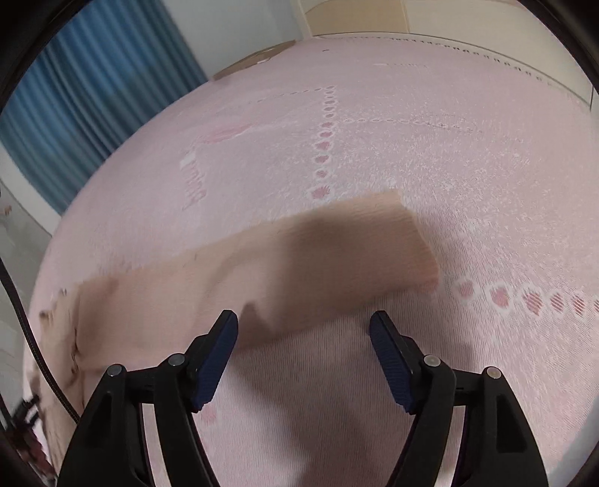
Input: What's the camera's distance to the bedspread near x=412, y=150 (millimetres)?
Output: 188 millimetres
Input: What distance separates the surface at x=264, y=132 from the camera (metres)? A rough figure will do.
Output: 0.29 metres
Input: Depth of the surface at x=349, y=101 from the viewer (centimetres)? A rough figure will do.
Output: 28 centimetres
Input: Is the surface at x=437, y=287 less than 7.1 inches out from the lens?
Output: yes
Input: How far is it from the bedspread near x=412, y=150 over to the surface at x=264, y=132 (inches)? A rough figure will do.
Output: 8 inches
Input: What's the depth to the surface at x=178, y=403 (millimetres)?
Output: 52 millimetres
